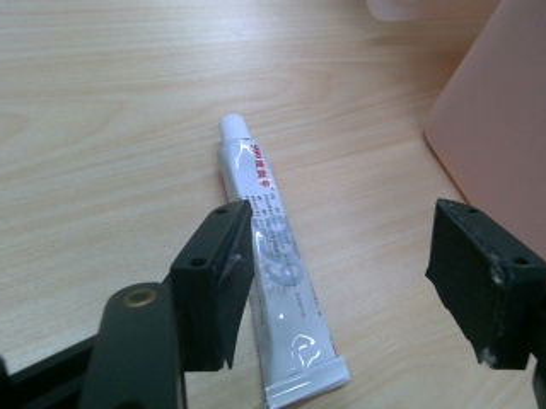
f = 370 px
Input: Which is farther out, the tube at (278, 263) or the spot at (72, 132)?
1: the tube at (278, 263)
2: the spot at (72, 132)
Output: 2
Input: Distance of the spot at (318, 166) from the lens?
1: 35.0cm
2: 62.2cm
3: 11.1cm
4: 19.7cm
Output: 4
Input: I'm trying to tell which is farther from the camera, the spot at (389, 307) or the spot at (12, 29).
1: the spot at (12, 29)
2: the spot at (389, 307)
Output: 1
Input: From this vantage point, how far off is the spot at (273, 135)?
1: 20.2cm
2: 41.7cm
Output: 1
